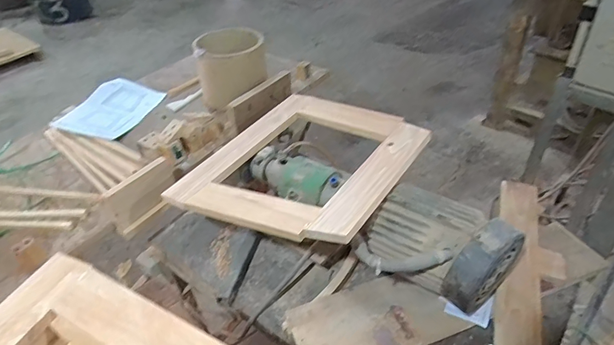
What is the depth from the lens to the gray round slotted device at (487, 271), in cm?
74.7
